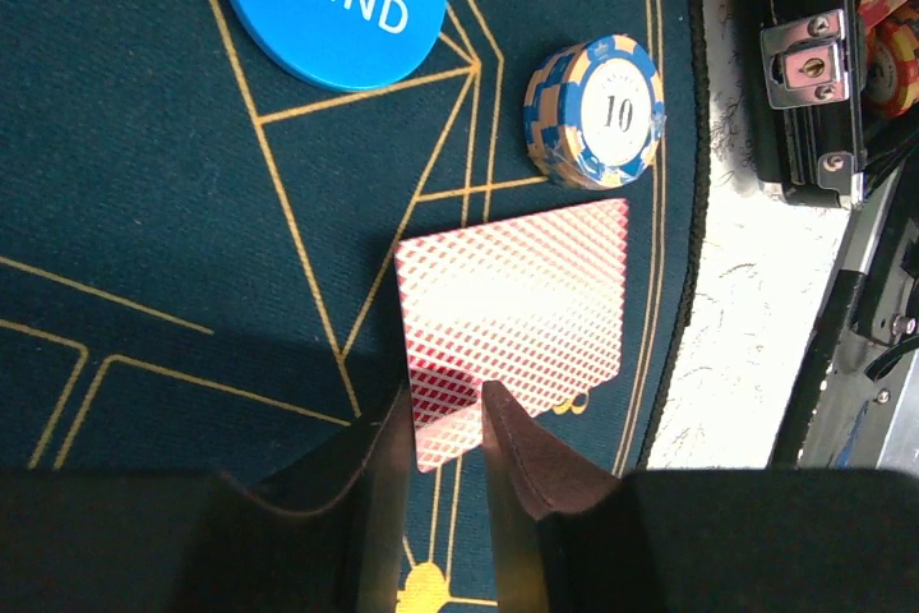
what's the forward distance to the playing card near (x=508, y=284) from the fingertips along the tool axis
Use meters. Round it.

Around 0.02 m

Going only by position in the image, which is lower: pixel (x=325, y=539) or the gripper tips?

Pixel (x=325, y=539)

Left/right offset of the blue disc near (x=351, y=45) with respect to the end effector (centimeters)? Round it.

Left 2 cm

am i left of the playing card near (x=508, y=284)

Yes

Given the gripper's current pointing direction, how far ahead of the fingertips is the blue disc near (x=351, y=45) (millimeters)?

Around 39 mm

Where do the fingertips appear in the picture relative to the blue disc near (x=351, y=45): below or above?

Below

